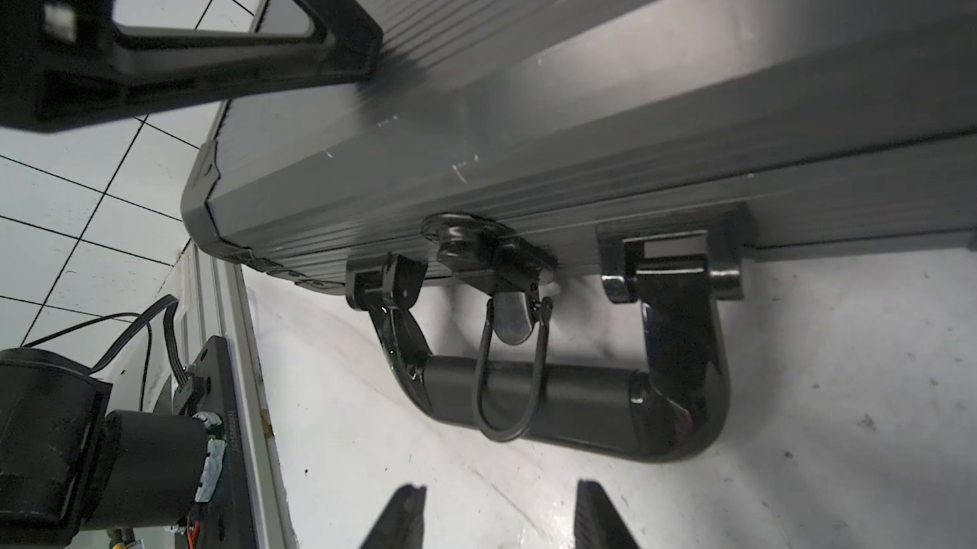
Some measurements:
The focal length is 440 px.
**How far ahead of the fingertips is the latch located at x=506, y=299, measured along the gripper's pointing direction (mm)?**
73

